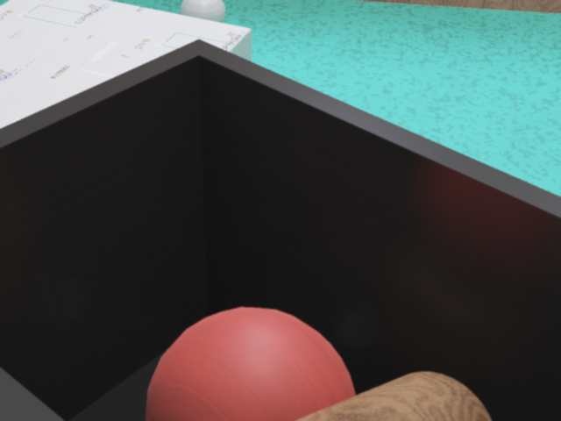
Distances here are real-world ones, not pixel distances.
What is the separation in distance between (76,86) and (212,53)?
22.6 cm

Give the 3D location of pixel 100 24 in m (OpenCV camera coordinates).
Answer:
(-0.138, -0.142, 0.695)

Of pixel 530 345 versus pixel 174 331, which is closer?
pixel 530 345

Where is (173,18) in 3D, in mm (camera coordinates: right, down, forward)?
(-83, -150, 707)

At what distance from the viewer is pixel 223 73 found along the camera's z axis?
411 mm

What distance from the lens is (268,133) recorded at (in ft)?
1.340

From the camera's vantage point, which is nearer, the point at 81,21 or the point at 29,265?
the point at 29,265

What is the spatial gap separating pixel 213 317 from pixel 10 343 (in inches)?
4.57

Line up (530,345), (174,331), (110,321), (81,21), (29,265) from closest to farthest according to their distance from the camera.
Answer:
(530,345) < (29,265) < (110,321) < (174,331) < (81,21)

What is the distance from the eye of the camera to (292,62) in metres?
0.778

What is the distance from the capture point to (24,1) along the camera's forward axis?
0.726m

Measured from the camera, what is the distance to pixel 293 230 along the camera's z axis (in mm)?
428

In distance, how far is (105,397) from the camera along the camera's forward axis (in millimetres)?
468

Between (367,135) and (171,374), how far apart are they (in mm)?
125

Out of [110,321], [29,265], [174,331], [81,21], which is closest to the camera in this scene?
[29,265]

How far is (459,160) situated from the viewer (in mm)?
351

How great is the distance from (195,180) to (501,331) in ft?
0.560

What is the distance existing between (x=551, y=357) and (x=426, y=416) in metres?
0.096

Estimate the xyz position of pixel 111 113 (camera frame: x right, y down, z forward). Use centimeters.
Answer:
(-7.2, -4.2, 38.9)

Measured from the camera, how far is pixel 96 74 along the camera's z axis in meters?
0.631

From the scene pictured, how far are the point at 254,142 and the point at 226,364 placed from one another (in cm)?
13.7

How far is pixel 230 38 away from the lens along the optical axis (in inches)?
26.87
